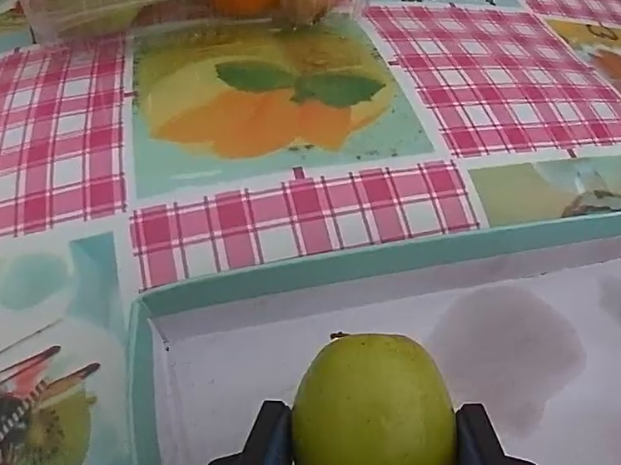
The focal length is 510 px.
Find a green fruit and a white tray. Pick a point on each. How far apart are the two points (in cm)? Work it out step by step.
Green fruit: at (373, 436), depth ≈ 9.8 cm
White tray: at (309, 282), depth ≈ 14.3 cm
Gap in the image plane ≈ 3.5 cm
Depth gap = 14.3 - 9.8 = 4.5 cm
Straight-line distance = sqrt(gap in the image plane^2 + depth gap^2) = sqrt(3.5^2 + 4.5^2) = 5.7 cm
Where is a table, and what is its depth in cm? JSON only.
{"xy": [9, 136], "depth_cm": 16.3}
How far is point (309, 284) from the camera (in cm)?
14.4
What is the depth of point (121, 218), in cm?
15.8
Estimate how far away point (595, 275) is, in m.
0.188
